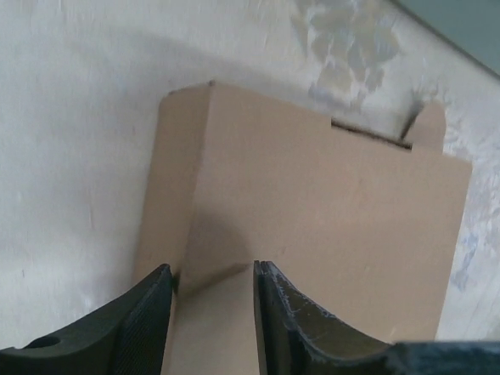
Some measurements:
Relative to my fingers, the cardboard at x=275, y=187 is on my right.
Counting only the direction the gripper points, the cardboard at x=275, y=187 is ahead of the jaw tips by 0.030 m.
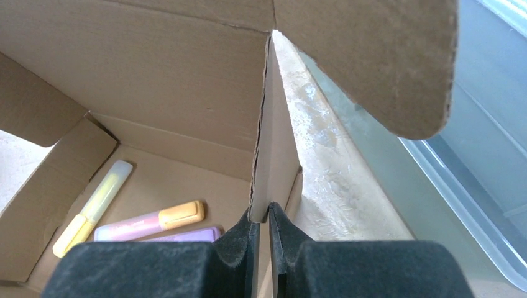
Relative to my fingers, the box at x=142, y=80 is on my left.
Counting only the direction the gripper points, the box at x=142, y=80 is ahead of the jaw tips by 0.076 m.
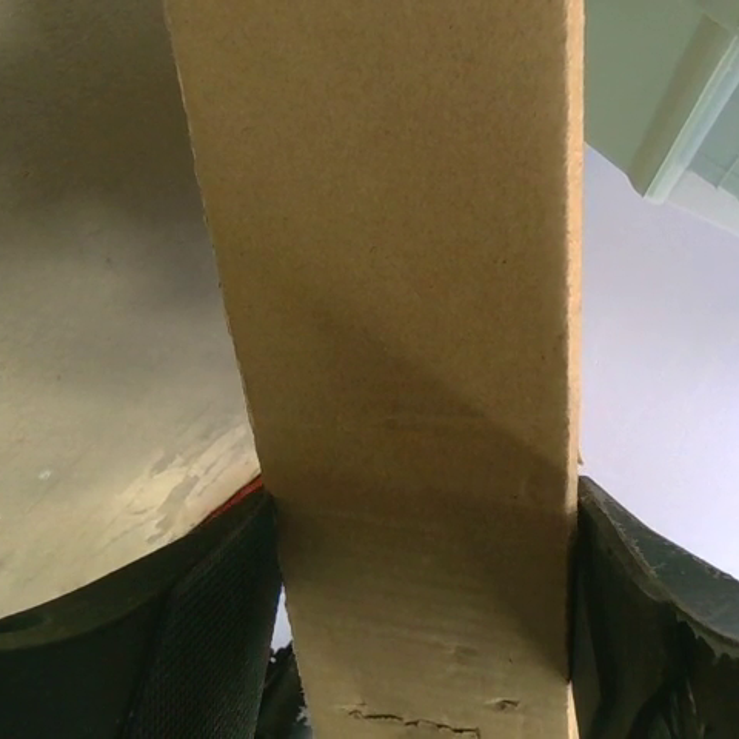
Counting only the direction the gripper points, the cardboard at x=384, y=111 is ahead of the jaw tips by 0.008 m.
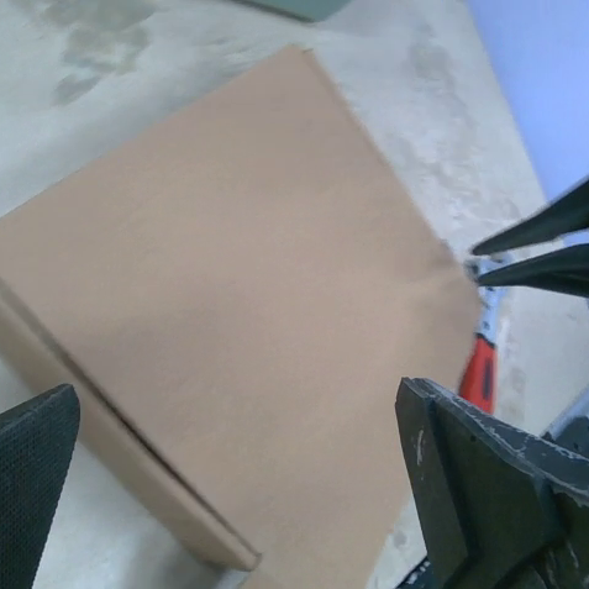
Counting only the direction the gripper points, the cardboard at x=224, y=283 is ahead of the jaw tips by 0.103 m.
